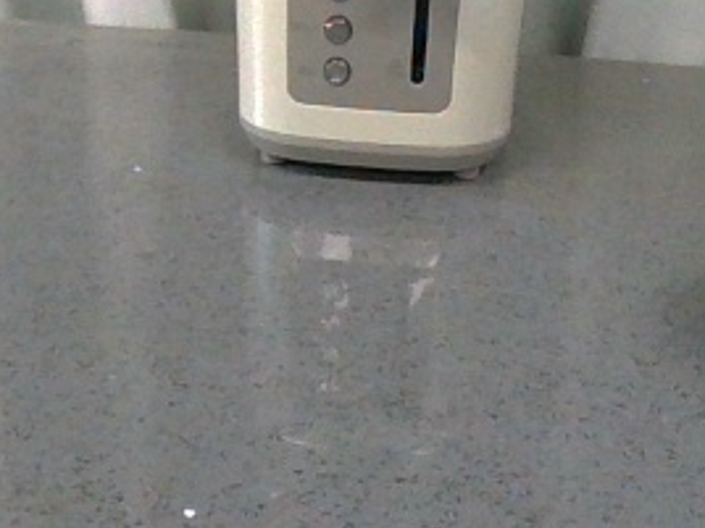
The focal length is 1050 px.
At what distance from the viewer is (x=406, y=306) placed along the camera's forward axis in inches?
18.05

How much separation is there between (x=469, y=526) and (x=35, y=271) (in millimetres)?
249

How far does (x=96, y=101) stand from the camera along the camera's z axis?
0.695 metres

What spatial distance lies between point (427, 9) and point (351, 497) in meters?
0.274

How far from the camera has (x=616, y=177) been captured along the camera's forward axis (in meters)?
0.602

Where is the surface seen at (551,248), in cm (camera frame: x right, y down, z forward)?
(9.7, -0.7, 51.4)

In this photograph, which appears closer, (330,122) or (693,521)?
(693,521)

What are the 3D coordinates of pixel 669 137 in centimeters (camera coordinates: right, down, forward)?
(19.9, -7.8, 66.7)

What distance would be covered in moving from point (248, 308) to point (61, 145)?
227 mm

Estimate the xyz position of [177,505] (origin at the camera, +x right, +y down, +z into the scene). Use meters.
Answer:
(-0.056, 0.078, 0.333)

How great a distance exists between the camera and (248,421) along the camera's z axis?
0.377 meters

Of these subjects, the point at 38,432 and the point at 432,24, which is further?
the point at 432,24

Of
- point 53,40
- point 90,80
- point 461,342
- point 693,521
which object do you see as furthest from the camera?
point 53,40

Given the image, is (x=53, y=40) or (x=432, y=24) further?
(x=53, y=40)

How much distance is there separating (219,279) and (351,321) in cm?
6.9

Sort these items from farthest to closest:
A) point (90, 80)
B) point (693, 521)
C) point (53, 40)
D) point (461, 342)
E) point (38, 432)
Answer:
1. point (53, 40)
2. point (90, 80)
3. point (461, 342)
4. point (38, 432)
5. point (693, 521)

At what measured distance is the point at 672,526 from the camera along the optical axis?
1.082 feet

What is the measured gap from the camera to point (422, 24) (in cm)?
52.8

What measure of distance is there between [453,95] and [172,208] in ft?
0.506

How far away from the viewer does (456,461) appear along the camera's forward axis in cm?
35.9

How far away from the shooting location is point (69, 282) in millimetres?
470

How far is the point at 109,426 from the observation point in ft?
1.218

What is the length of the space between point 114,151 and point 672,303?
0.326 meters
